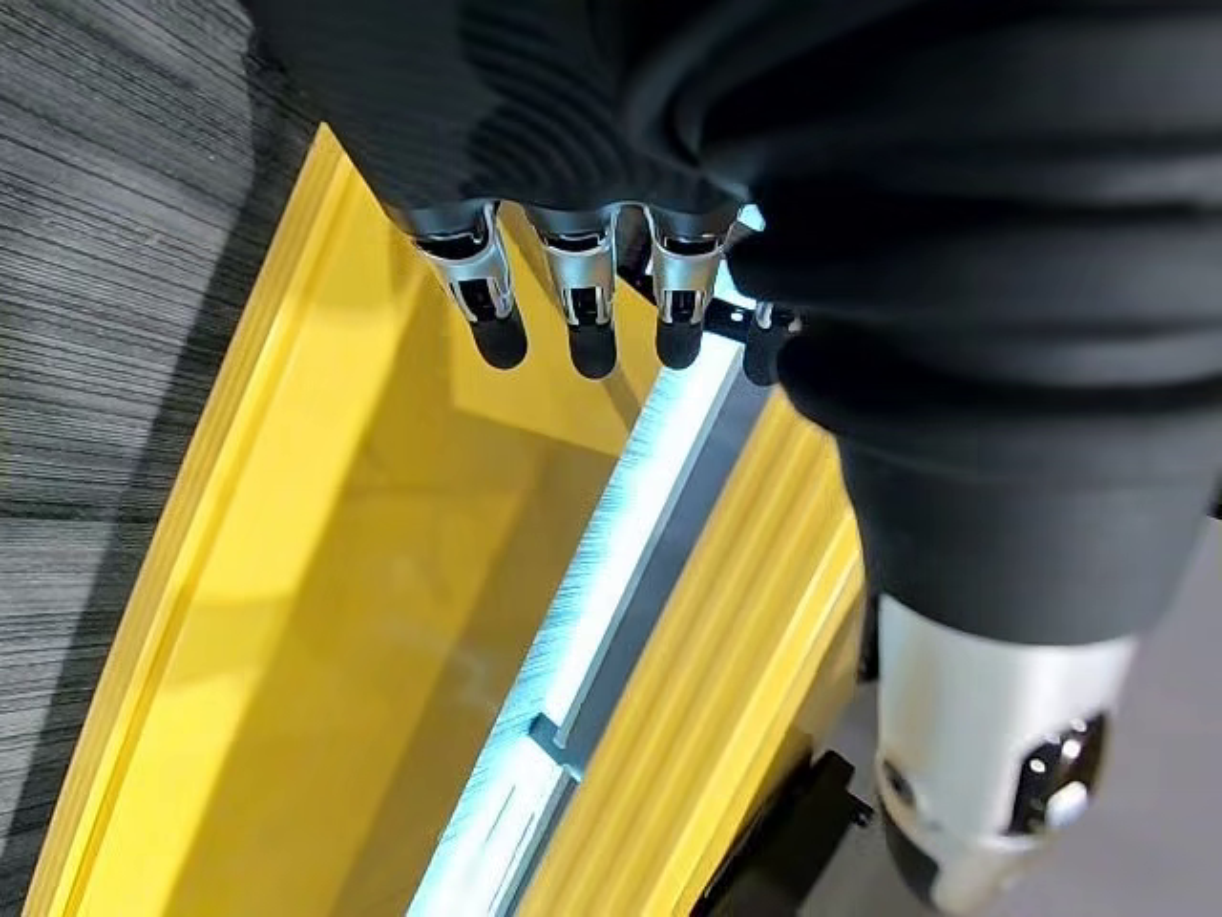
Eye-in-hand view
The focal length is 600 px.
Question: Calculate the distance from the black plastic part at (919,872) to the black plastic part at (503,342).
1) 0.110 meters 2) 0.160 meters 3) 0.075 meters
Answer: 2)

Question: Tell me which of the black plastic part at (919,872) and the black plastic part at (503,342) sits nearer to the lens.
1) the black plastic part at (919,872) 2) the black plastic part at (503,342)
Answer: 1)

